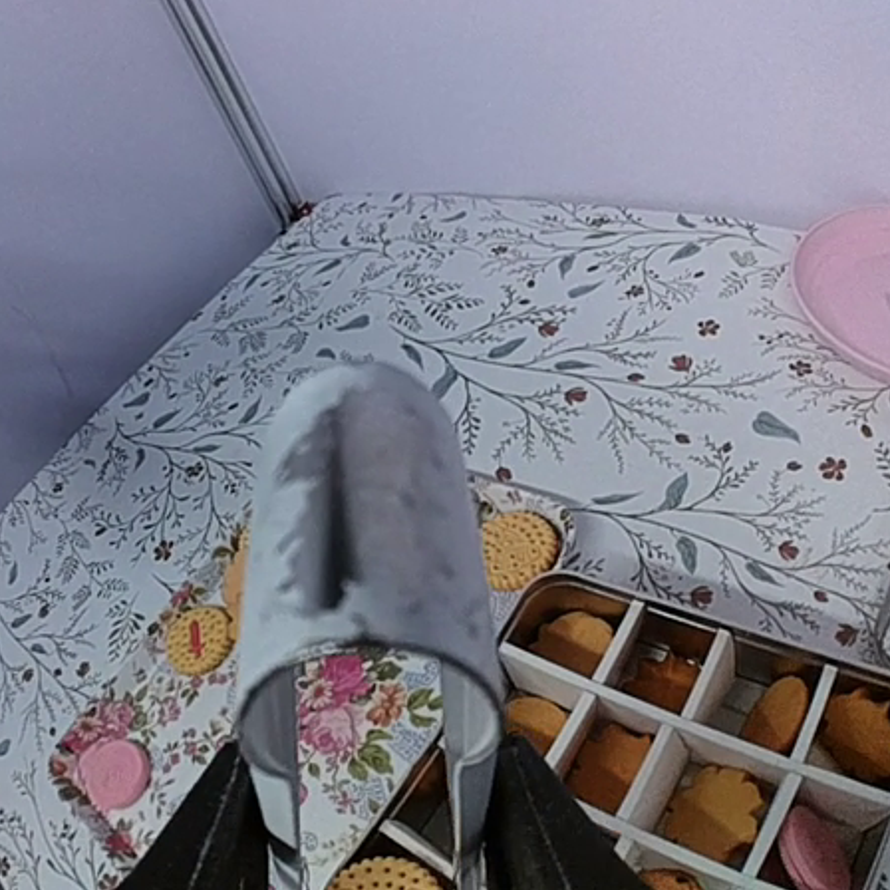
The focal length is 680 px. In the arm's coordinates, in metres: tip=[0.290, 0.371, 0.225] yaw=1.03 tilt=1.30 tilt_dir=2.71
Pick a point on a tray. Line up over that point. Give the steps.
Tray: pixel (692, 738)
Spot straight below the gripper: (375, 767)
Gap right in the picture ≈ 0.061 m
Gap up in the picture ≈ 0.046 m
Picture right, in the arm's axes = (cos(yaw), sin(yaw)) = (cos(1.03), sin(1.03)) = (0.515, 0.857)
Picture up, in the arm's axes = (-sin(yaw), cos(yaw)) = (-0.857, 0.515)
Move = gap right × picture right + gap up × picture up = 0.061 × (0.515, 0.857) + 0.046 × (-0.857, 0.515) = (-0.008, 0.076) m
Target = tip + move = (0.290, 0.371) + (-0.008, 0.076) = (0.282, 0.447) m
Distance to move = √((-0.008)² + 0.076²) = 0.076 m
Lined up before moving (within 0.02 m)? 0.076 ≥ 0.02, so no
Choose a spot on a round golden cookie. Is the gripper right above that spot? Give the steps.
Round golden cookie: pixel (197, 638)
Spot straight below the gripper: (375, 767)
Gap right in the picture ≈ -0.194 m
Gap up in the picture ≈ 0.167 m
Picture right, in the arm's axes = (cos(yaw), sin(yaw)) = (cos(1.03), sin(1.03)) = (0.515, 0.857)
Picture up, in the arm's axes = (-sin(yaw), cos(yaw)) = (-0.857, 0.515)
Move = gap right × picture right + gap up × picture up = -0.194 × (0.515, 0.857) + 0.167 × (-0.857, 0.515) = (-0.243, -0.080) m
Target = tip + move = (0.290, 0.371) + (-0.243, -0.080) = (0.047, 0.291) m
Distance to move = √((-0.243)² + (-0.080)²) = 0.256 m
Lined up (within 0.02 m)? 0.256 ≥ 0.02, so no
